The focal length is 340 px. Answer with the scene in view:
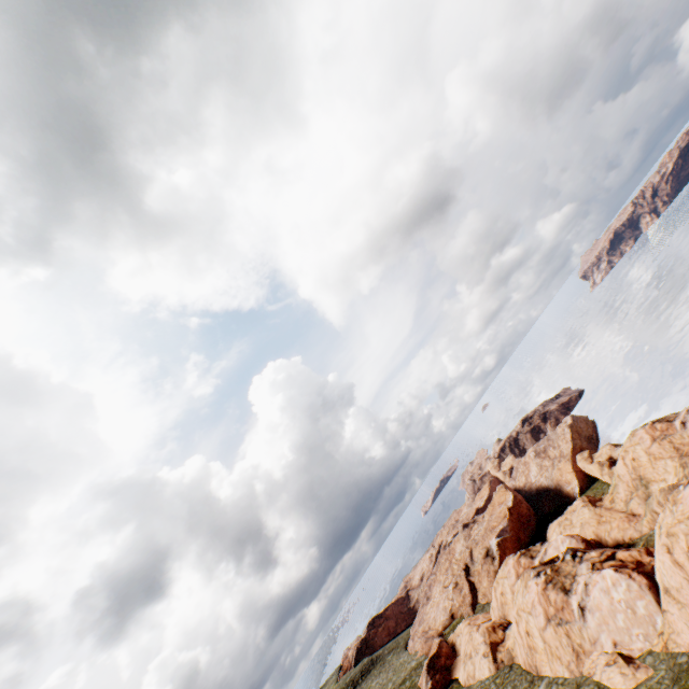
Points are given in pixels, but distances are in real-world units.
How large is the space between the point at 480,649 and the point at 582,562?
66.1 feet

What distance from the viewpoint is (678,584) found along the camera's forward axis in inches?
914

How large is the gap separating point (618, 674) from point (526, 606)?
9930mm

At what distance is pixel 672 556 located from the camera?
23.9 m

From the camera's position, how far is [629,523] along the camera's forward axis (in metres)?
41.9

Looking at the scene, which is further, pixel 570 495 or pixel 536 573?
pixel 570 495

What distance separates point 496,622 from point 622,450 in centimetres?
2920

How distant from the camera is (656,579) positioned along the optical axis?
83.9 feet

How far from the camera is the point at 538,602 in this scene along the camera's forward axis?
32.4m

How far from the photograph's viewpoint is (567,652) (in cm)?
2938

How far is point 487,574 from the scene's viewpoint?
61.1m

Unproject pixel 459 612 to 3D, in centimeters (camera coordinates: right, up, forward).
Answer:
(2102, -4904, 6316)

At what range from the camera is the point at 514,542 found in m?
64.2

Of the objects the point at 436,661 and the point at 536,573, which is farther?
the point at 436,661

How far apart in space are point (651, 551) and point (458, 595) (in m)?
47.4

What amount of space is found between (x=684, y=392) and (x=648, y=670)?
5947 centimetres

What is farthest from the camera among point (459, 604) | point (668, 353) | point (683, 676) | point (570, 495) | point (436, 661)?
point (668, 353)

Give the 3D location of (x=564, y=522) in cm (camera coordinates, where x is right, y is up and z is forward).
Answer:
(3451, -2793, 5400)

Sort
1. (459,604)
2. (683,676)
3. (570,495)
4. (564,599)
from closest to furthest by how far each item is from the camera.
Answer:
(683,676) < (564,599) < (459,604) < (570,495)

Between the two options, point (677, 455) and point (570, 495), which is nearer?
point (677, 455)

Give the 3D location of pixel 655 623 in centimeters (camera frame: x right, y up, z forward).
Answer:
(2229, -2005, 2472)

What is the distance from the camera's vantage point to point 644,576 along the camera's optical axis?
26.0 meters

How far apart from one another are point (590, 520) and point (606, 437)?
4040 centimetres
